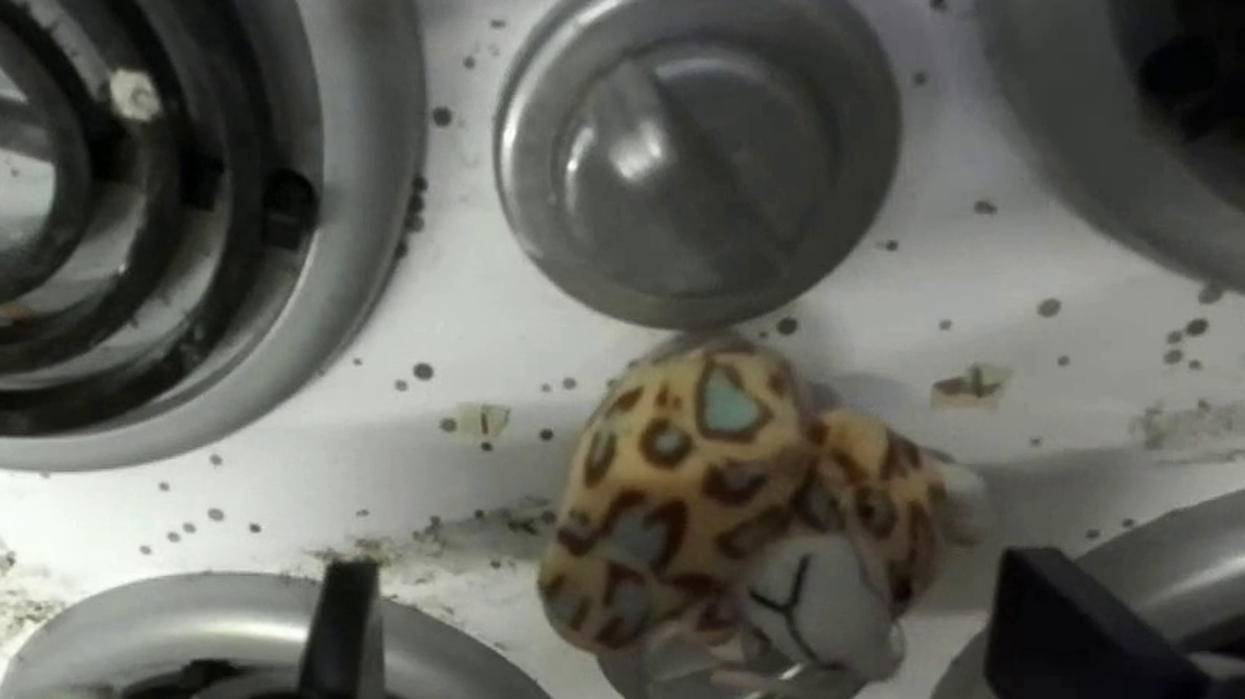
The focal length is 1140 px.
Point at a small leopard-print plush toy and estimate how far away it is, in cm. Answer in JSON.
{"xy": [759, 523], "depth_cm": 16.2}
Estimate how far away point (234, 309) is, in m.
0.167
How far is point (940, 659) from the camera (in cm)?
21.3
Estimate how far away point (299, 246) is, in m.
0.161
